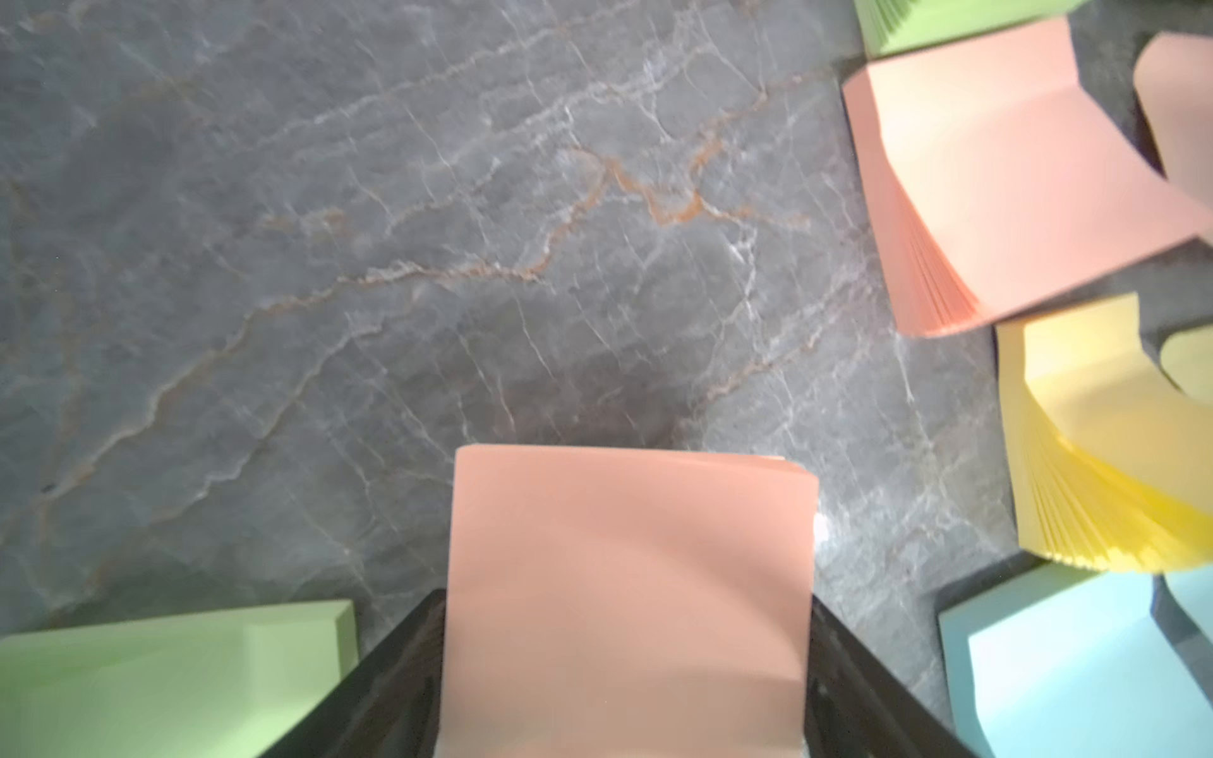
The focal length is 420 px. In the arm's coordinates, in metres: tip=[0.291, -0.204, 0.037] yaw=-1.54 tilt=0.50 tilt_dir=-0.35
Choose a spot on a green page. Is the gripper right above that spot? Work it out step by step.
Green page: at (196, 685)
Where the gripper would land: (616, 614)
Error right in the picture ≈ -0.092 m
Error up in the picture ≈ -0.014 m
Picture right, in the arm's axes = (cos(yaw), sin(yaw)) = (cos(-1.54), sin(-1.54)) = (0.031, -1.000)
Picture up, in the arm's axes = (-sin(yaw), cos(yaw)) = (1.000, 0.031)
Move = error right × picture right + error up × picture up = -0.092 × (0.031, -1.000) + (-0.014) × (1.000, 0.031) = (-0.017, 0.092) m
Target = tip + move = (0.291, -0.204) + (-0.017, 0.092) = (0.274, -0.112) m
Length of the move = √((-0.017)² + 0.092²) = 0.094 m
Lined up (within 0.02 m)? 0.094 ≥ 0.02, so no
